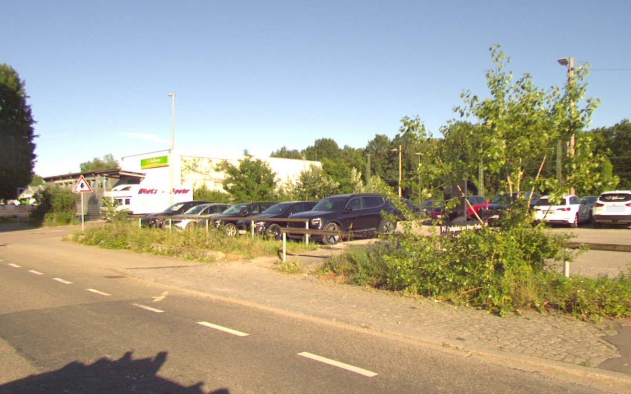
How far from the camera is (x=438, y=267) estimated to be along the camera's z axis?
25.5 feet

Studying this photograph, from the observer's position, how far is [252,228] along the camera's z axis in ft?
54.6

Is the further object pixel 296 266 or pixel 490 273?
pixel 296 266

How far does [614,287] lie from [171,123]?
2843cm

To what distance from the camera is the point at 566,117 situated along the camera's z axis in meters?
7.55

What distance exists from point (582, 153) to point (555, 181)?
23.8 inches

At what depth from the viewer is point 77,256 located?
17.9m

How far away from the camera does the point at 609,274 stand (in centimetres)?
876

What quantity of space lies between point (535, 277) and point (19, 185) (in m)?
49.9

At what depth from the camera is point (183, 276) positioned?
11803 mm

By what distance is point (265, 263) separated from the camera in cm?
1303

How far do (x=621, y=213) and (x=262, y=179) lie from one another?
24.0m

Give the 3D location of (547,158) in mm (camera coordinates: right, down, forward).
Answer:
(3863, -616, 7843)

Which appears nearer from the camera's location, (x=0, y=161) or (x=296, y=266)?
(x=296, y=266)

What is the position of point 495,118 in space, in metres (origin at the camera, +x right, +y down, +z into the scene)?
(2.75, -1.17, 7.19)

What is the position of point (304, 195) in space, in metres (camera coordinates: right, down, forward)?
(-0.88, -0.14, 41.65)

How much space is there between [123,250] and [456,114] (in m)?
13.0

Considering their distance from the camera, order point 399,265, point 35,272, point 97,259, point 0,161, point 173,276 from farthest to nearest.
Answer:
1. point 0,161
2. point 97,259
3. point 35,272
4. point 173,276
5. point 399,265

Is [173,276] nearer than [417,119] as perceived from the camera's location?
No

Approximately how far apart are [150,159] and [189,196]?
14952 millimetres

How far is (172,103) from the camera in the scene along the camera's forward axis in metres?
31.2

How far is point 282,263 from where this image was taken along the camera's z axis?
12.5m

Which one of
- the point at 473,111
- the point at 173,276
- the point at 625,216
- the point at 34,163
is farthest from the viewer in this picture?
the point at 34,163
